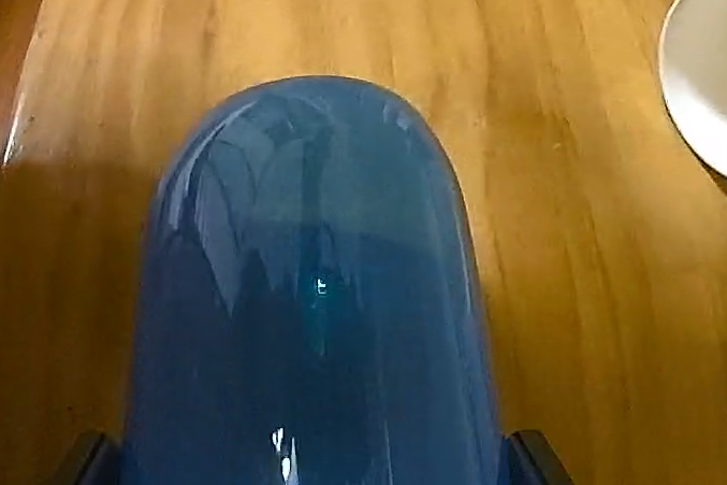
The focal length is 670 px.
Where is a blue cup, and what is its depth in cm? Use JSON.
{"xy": [311, 428], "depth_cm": 9.2}
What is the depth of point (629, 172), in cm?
19.5
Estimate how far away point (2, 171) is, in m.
0.169
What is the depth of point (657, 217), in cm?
19.0
